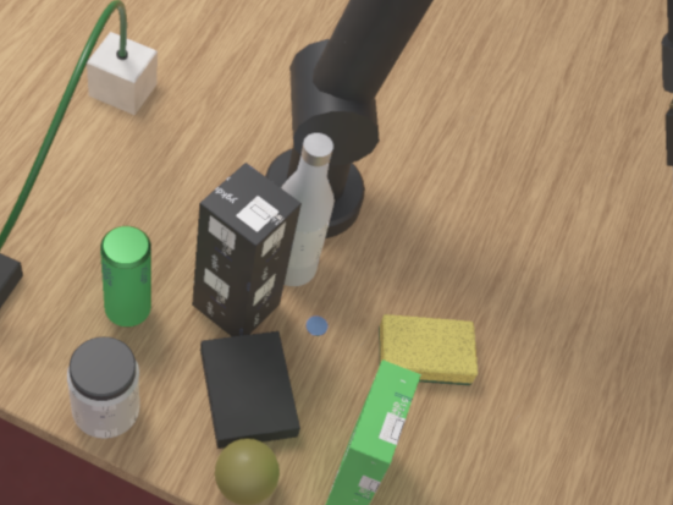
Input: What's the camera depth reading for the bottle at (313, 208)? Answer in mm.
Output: 1115 millimetres
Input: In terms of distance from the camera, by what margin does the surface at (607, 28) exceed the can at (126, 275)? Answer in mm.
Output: 481 millimetres
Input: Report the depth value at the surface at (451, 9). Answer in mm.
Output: 1533 millimetres
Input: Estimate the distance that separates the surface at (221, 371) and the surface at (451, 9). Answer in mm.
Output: 690 millimetres
